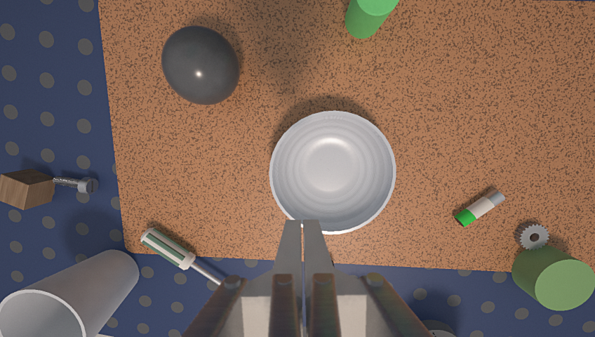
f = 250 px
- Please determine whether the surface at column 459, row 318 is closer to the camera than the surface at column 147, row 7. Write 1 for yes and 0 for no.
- 0
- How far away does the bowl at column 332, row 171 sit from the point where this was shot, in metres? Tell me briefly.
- It's roughly 0.269 metres from the lens.
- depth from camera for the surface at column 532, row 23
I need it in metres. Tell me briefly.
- Close to 0.238 metres.
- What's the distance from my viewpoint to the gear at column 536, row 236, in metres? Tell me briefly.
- 0.273 metres or so.
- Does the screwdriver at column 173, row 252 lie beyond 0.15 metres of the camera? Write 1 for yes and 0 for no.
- 1
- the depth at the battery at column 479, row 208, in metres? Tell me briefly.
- Roughly 0.261 metres.
